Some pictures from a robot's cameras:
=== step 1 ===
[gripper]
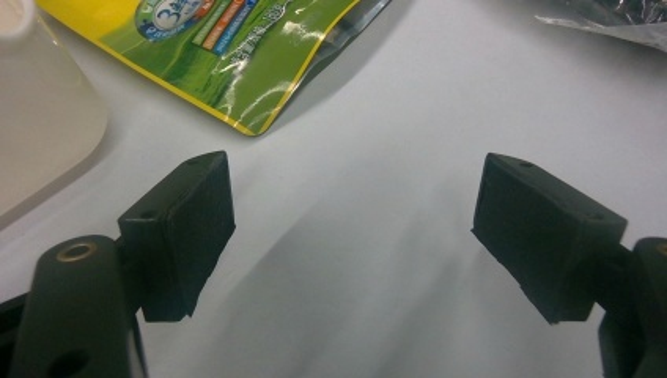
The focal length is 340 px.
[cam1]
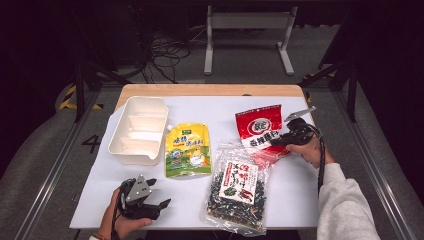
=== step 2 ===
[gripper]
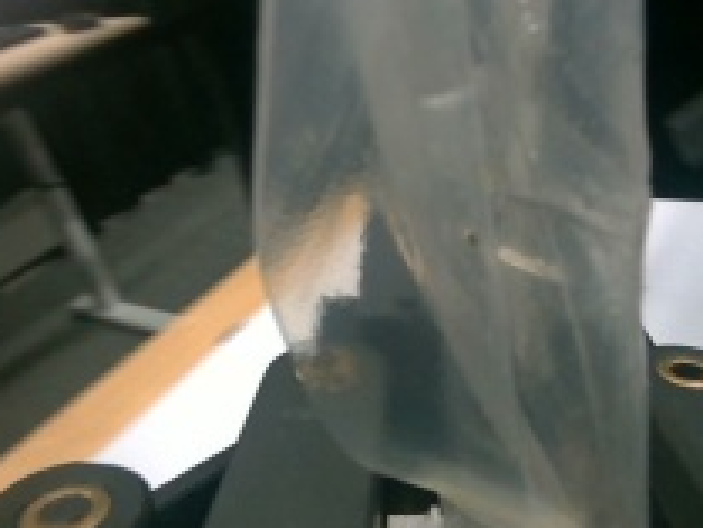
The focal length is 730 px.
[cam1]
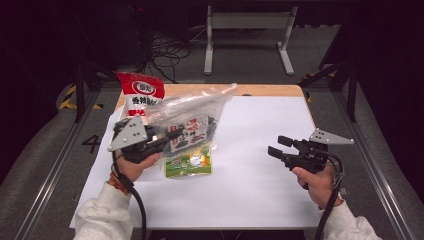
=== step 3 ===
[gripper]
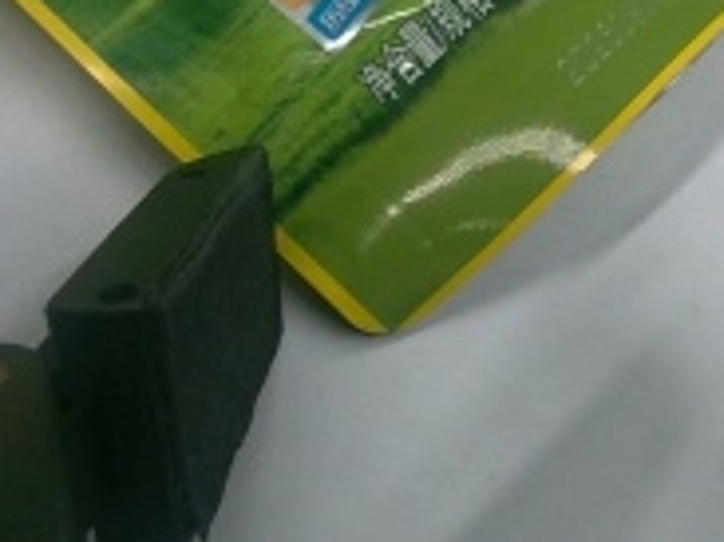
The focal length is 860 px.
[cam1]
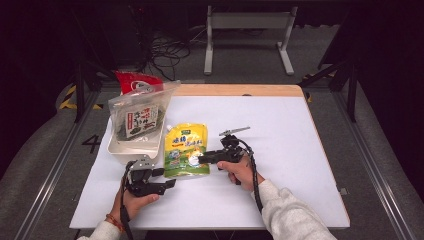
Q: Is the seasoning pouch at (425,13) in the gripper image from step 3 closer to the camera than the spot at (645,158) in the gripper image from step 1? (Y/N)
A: Y
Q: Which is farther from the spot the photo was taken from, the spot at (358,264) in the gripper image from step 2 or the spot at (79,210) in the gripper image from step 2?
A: The spot at (79,210) in the gripper image from step 2
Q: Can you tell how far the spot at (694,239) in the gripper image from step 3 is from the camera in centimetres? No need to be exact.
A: 12cm
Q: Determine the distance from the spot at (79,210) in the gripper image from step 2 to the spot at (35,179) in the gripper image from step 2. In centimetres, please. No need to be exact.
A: 41cm
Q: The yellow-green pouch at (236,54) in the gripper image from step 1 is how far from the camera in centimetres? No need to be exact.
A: 14cm
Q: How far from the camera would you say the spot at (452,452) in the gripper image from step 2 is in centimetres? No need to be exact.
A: 7cm
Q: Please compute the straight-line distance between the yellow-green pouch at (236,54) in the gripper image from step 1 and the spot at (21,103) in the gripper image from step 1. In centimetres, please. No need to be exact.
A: 7cm
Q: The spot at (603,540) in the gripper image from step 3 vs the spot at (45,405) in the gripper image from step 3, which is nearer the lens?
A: The spot at (45,405) in the gripper image from step 3
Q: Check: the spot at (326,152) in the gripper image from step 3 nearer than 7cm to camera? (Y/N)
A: N
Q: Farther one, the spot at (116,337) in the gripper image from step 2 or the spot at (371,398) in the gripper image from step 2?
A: The spot at (116,337) in the gripper image from step 2
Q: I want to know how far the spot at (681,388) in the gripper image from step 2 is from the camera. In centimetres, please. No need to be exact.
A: 7cm
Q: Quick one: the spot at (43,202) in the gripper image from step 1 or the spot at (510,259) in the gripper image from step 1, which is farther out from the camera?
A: The spot at (43,202) in the gripper image from step 1
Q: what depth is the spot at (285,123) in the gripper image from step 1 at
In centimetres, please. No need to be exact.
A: 14cm
